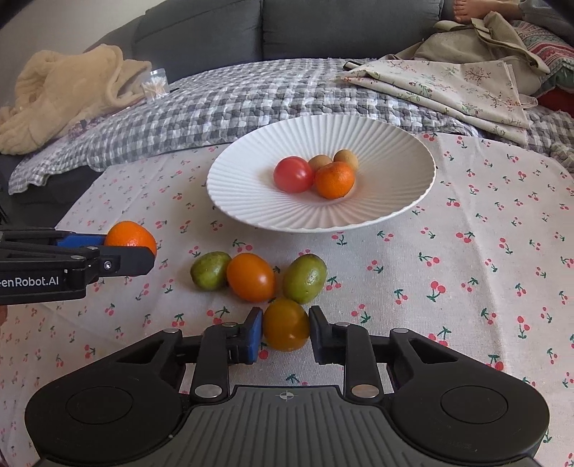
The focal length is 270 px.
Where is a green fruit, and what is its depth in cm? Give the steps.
Position in the image: (211, 270)
Edges: (205, 291), (213, 251)
Span in the image = sqrt((213 - 205)**2 + (291 - 251)**2) = 41 px
True span ~ 3.0 cm
Depth = focal length * true span / span in the image = 270 * 3.0 / 41 = 19.8 cm
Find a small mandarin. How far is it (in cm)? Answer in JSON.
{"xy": [334, 180], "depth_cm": 22.7}
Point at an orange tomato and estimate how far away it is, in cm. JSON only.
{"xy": [251, 277], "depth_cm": 17.7}
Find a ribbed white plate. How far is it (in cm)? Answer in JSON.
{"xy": [251, 201], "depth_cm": 22.6}
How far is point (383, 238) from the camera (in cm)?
20.9
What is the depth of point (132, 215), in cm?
30.2
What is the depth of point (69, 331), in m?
0.19
